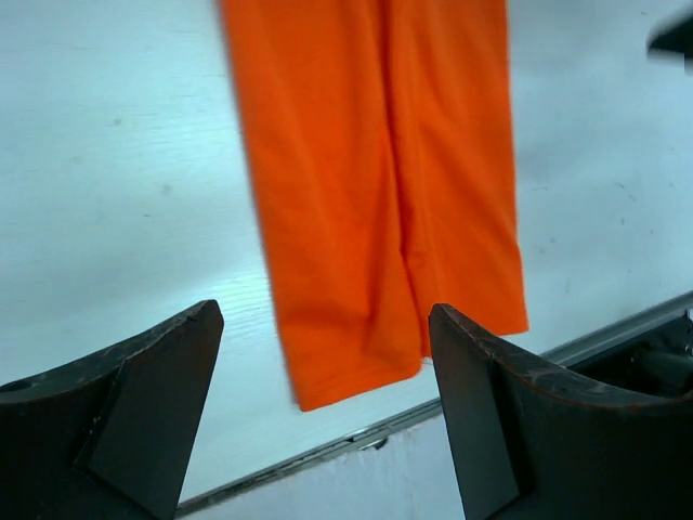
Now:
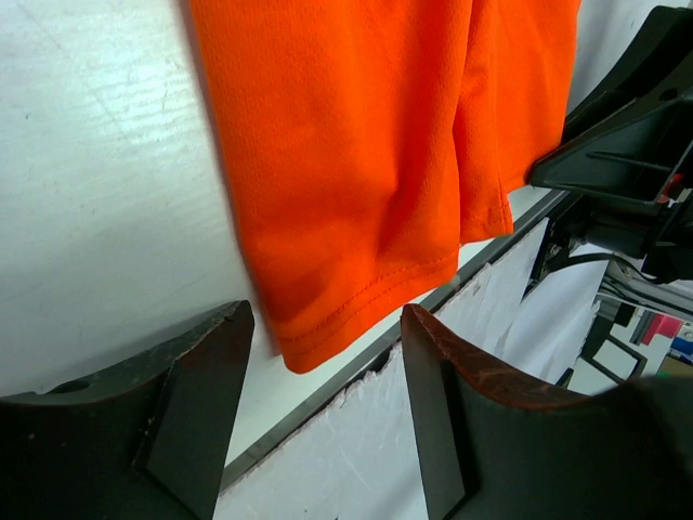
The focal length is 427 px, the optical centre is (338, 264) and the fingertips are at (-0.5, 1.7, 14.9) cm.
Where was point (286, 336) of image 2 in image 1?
[300, 387]
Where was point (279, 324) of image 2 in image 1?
[296, 378]
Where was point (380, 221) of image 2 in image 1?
[362, 332]
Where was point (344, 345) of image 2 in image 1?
[339, 399]
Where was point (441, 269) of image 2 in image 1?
[404, 368]
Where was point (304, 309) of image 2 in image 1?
[310, 371]
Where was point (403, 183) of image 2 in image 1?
[373, 311]
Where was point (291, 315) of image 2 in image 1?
[302, 374]
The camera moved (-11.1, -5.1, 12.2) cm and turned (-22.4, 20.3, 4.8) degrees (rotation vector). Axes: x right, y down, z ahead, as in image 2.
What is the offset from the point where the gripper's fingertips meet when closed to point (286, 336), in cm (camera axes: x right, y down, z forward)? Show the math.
Match in image 1: (300, 387)
Lens distortion: small
With the camera's turn undone = (300, 387) rotated by (22.4, -20.3, -4.8) degrees = (143, 228)
Parallax in x = 143 - 286 = -143 px
Pixels from centre = 143 - 338 = -195 px
Depth = (focal length · move right - pixels from centre · move ahead) / parallax = (427 · (-11.1) - (-195) · 12.2) / (-143) = (-4739.7 - (-2379)) / (-143) = -2360.7 / (-143) = 16.5 cm
Right of the camera = (x - centre x) · depth / focal length = (286 - 338) · 16.5 / 427 = -2.0 cm
Down from the camera = (y - centre y) · depth / focal length = (336 - 264) · 16.5 / 427 = 2.8 cm
From the fingertips = (right, down, depth) - fingertips = (-2.0, 2.8, 16.5) - (-0.5, 1.7, 14.9) = (-1.5, 1.1, 1.6) cm
Would closing now pinch that exact spot? no
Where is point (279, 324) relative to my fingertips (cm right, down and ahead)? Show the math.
Match in image 1: (296, 378)
Lens distortion: small
With the camera's turn undone = (296, 378) rotated by (22.4, -20.3, -4.8) degrees = (136, 220)
Parallax in x = 136 - 279 = -143 px
Pixels from centre = 136 - 338 = -202 px
Depth = (focal length · move right - pixels from centre · move ahead) / parallax = (427 · (-11.1) - (-202) · 12.2) / (-143) = (-4739.7 - (-2464.4)) / (-143) = -2275.3 / (-143) = 15.9 cm
Right of the camera = (x - centre x) · depth / focal length = (279 - 338) · 15.9 / 427 = -2.2 cm
Down from the camera = (y - centre y) · depth / focal length = (324 - 264) · 15.9 / 427 = 2.2 cm
From the fingertips = (right, down, depth) - fingertips = (-2.2, 2.2, 15.9) - (-0.5, 1.7, 14.9) = (-1.7, 0.5, 1.0) cm
Would closing now pinch that exact spot? maybe
